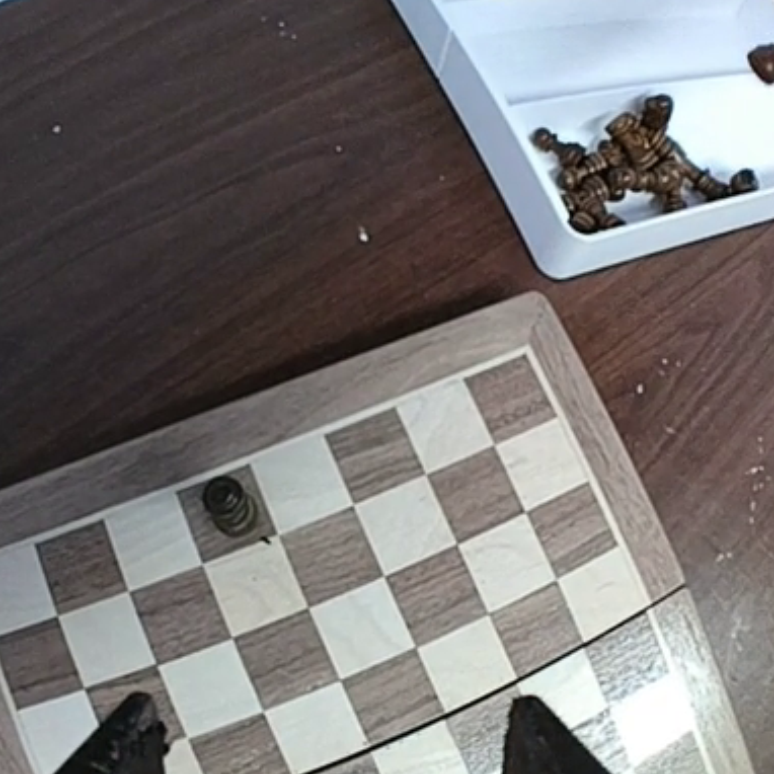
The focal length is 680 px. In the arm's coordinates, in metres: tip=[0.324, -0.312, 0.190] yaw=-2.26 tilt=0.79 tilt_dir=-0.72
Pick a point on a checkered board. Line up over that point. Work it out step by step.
Checkered board: pixel (438, 552)
Where the gripper would land: (321, 670)
Offset right in the picture ≈ 0.044 m
Offset up in the picture ≈ 0.044 m
Picture right, in the arm's axes = (cos(yaw), sin(yaw)) = (cos(-2.26), sin(-2.26)) = (-0.636, -0.772)
Picture up, in the arm's axes = (-sin(yaw), cos(yaw)) = (0.772, -0.636)
Move = offset right · picture right + offset up · picture up = 0.044 · (-0.636, -0.772) + 0.044 · (0.772, -0.636) = (0.006, -0.062) m
Goal = tip + move = (0.324, -0.312) + (0.006, -0.062) = (0.330, -0.374) m
Length of the move = √(0.006² + (-0.062)²) = 0.062 m
Lined up to begin with (within 0.02 m)? 0.062 ≥ 0.02, so no
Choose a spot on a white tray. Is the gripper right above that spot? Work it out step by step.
White tray: pixel (564, 59)
Where the gripper would land: (321, 670)
Offset right in the picture ≈ 0.142 m
Offset up in the picture ≈ 0.324 m
Picture right, in the arm's axes = (cos(yaw), sin(yaw)) = (cos(-2.26), sin(-2.26)) = (-0.636, -0.772)
Picture up, in the arm's axes = (-sin(yaw), cos(yaw)) = (0.772, -0.636)
Move = offset right · picture right + offset up · picture up = 0.142 · (-0.636, -0.772) + 0.324 · (0.772, -0.636) = (0.160, -0.316) m
Goal = tip + move = (0.324, -0.312) + (0.160, -0.316) = (0.484, -0.628) m
Length of the move = √(0.160² + (-0.316)²) = 0.354 m
Lined up (within 0.02 m)? 0.354 ≥ 0.02, so no
